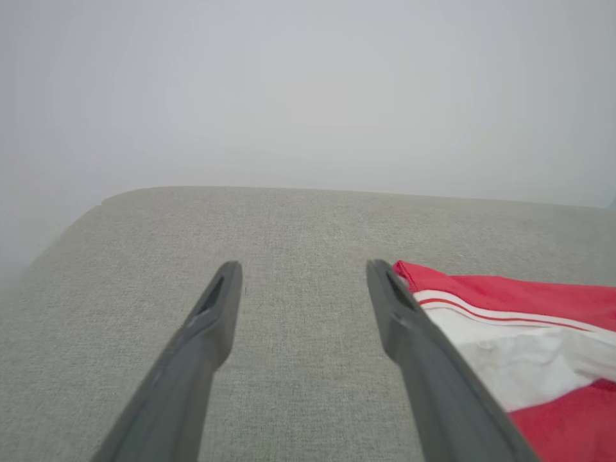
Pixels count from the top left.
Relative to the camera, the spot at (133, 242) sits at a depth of 356 mm.
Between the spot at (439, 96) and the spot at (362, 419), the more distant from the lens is the spot at (439, 96).
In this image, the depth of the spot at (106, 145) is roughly 576 mm.
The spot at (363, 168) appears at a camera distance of 649 mm.
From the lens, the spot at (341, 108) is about 580 mm away.
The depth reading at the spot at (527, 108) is 601 mm.
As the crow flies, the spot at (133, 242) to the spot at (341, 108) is 421 mm.
